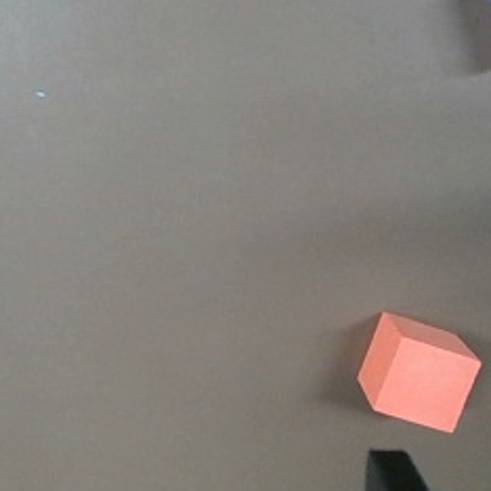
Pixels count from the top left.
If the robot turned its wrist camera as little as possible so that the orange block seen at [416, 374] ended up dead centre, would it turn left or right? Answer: Right
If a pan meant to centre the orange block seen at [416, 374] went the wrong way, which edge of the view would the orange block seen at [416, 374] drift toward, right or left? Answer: Right
